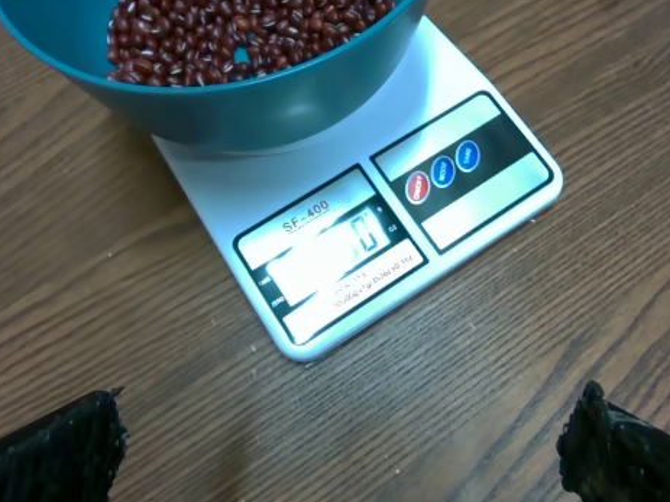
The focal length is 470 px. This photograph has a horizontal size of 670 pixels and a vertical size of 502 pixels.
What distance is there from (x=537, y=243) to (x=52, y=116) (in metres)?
0.268

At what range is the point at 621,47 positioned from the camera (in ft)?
0.833

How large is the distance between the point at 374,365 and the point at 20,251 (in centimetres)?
18.4

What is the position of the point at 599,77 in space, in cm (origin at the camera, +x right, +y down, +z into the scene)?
(14.3, -9.4, 24.8)

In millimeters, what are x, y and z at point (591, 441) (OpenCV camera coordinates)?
(49, 36, 87)

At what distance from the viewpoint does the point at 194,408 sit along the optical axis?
0.667ft

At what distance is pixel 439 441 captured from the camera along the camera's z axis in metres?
0.190

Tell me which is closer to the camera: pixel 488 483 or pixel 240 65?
pixel 488 483

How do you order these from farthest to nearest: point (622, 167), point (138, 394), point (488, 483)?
point (622, 167), point (138, 394), point (488, 483)

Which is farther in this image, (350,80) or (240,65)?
(240,65)

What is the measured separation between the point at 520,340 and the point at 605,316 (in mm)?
40

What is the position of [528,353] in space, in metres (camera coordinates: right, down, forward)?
(0.084, 0.044, 0.200)

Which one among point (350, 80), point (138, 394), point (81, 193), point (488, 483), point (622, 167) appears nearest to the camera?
point (350, 80)

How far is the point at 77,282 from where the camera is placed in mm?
229

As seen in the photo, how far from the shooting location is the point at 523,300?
20.8 cm

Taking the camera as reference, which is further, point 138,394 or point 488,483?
point 138,394

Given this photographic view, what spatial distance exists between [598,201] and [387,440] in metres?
0.150

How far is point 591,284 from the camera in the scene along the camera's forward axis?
0.208 m

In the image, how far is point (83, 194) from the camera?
24.7 centimetres

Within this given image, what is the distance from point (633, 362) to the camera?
0.194 m

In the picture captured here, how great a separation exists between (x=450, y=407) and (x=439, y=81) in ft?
0.497

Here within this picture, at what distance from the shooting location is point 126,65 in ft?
0.676

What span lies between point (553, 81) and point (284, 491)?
0.792 feet
